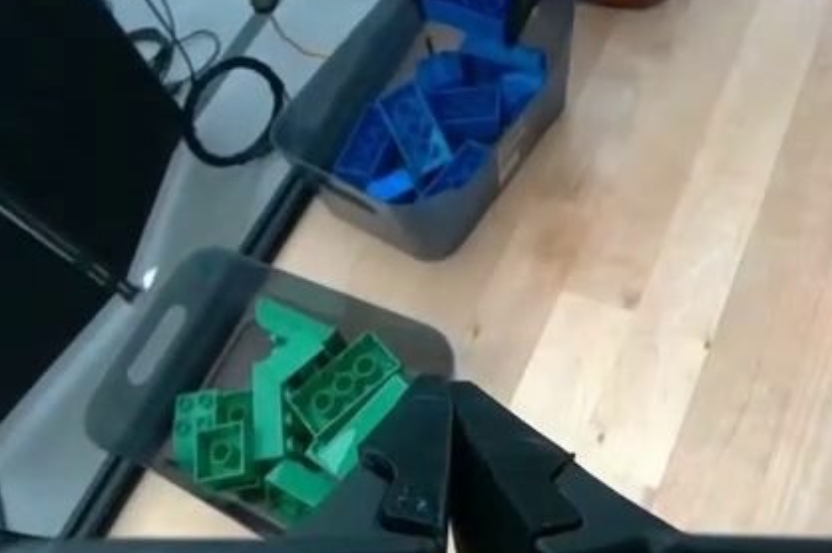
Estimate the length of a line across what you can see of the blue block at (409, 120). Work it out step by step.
Actual size ≈ 6.8 cm
Edges: (394, 89), (433, 168)
Apparent size = √((433 - 394)² + (168 - 89)²) = 88 px
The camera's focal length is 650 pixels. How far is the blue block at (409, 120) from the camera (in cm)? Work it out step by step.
Distance = focal length × actual size / apparent size = 650 × 6.8 / 88 = 50.2 cm
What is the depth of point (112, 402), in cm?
39.3
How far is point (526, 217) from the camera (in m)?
0.45
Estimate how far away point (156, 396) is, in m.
0.42
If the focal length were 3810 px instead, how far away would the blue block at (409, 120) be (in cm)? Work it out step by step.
Distance = focal length × actual size / apparent size = 3810 × 6.8 / 88 = 294.4 cm
